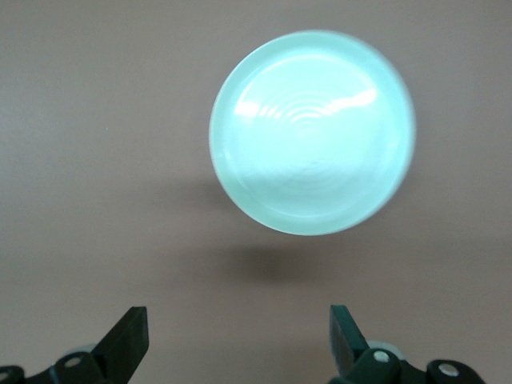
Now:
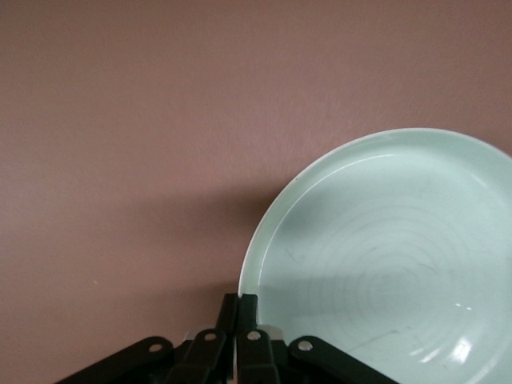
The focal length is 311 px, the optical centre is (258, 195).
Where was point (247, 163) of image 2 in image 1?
[211, 49]
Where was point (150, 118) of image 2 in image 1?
[149, 13]
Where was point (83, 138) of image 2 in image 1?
[103, 23]
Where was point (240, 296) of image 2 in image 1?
on the gripper
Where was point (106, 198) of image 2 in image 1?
[117, 67]
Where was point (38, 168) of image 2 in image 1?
[71, 42]
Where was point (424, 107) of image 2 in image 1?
[325, 19]
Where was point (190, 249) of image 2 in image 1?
[171, 105]
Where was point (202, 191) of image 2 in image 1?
[181, 66]
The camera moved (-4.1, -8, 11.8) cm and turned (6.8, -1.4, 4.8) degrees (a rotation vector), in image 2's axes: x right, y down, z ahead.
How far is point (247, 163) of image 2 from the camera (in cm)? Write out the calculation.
Same point in image 1: (211, 49)
Lens distortion: small
Without the rotation = (211, 49) rotated by (-6.8, 1.4, -4.8) degrees = (211, 96)
Shift in y = 96 - 163 = -67 px
Pixels from centre = 96 - 195 = -99 px
Depth = (focal length · move down - pixels from centre · move ahead) / shift = (311 · (-8) - (-99) · 11.8) / (-67) = (-2488 - (-1168.2)) / (-67) = -1319.8 / (-67) = 19.7 cm
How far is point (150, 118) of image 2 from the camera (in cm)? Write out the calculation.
Same point in image 1: (149, 13)
Lens distortion: small
Without the rotation = (149, 13) rotated by (-6.8, 1.4, -4.8) degrees = (151, 69)
Shift in y = 69 - 118 = -49 px
Pixels from centre = 69 - 195 = -126 px
Depth = (focal length · move down - pixels from centre · move ahead) / shift = (311 · (-8) - (-126) · 11.8) / (-49) = (-2488 - (-1486.8)) / (-49) = -1001.2 / (-49) = 20.4 cm
